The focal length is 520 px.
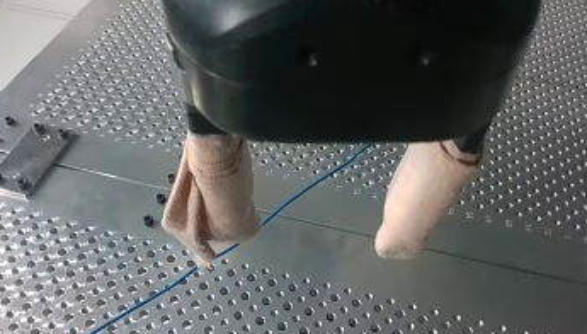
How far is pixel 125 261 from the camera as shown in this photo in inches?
19.13

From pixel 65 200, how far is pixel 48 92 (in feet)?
0.602

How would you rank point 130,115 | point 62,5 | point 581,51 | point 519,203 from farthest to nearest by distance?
point 62,5, point 581,51, point 130,115, point 519,203

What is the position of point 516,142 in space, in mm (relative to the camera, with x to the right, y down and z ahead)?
(268, -29, 627)

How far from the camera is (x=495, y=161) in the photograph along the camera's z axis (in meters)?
0.603

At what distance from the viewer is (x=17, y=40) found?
1825mm

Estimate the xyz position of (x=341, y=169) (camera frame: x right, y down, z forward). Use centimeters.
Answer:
(5.4, 0.3, 58.2)

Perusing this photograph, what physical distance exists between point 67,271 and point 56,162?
0.476 feet

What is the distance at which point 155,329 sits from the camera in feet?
1.445

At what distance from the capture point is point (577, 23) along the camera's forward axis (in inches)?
32.45

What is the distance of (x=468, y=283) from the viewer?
48.7 centimetres

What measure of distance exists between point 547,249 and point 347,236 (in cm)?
20.1

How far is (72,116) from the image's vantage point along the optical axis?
621 millimetres

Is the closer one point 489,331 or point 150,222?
point 489,331

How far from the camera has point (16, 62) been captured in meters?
1.739

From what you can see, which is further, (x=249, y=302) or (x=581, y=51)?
(x=581, y=51)

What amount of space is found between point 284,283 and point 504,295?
206 mm
